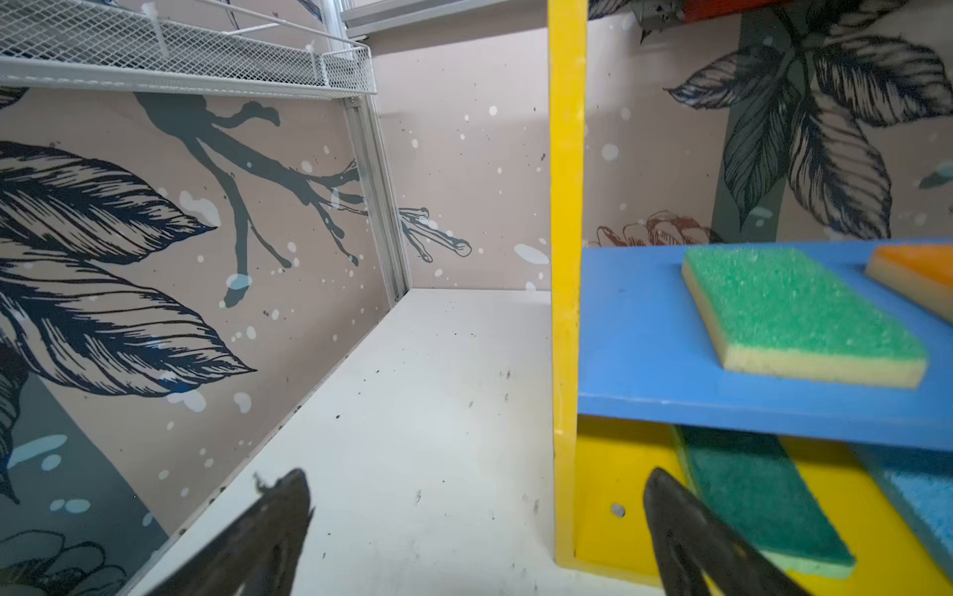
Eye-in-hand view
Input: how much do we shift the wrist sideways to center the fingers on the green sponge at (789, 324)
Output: Best guess: 15.5 centimeters right.
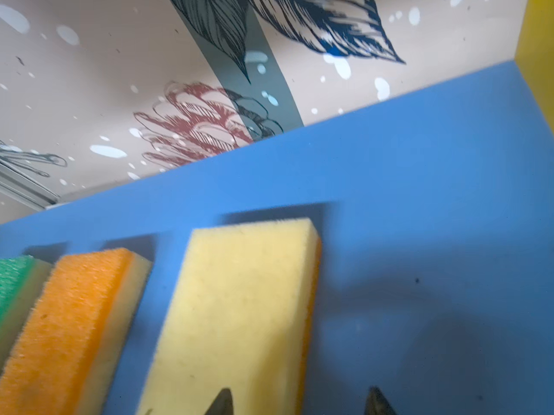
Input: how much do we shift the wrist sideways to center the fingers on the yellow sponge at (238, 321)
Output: Best guess: 2.5 centimeters left.
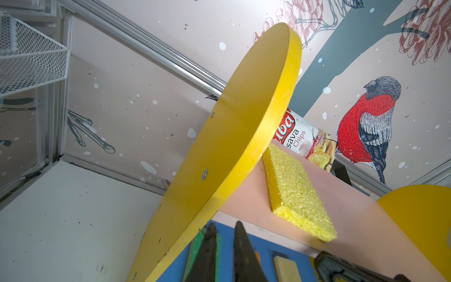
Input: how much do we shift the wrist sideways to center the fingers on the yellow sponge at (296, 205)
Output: Best guess: 7.6 centimeters right.
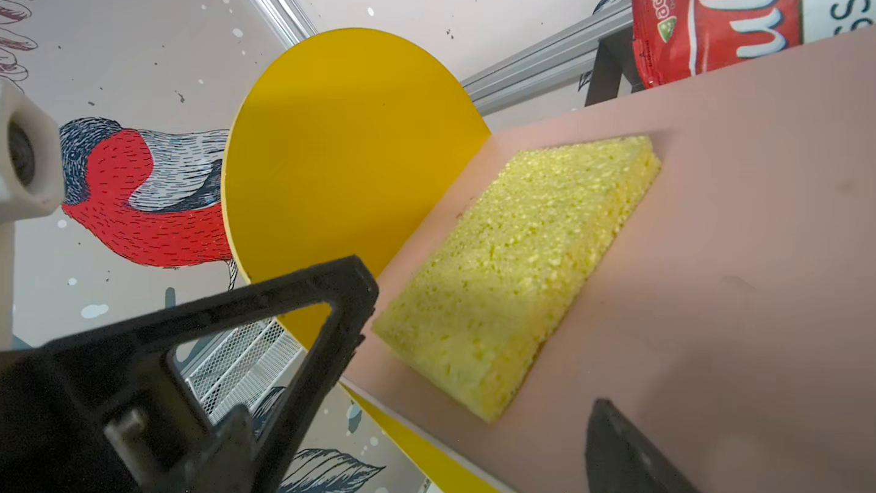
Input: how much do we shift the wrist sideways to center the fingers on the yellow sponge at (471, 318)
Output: Best guess: 1.9 centimeters right.
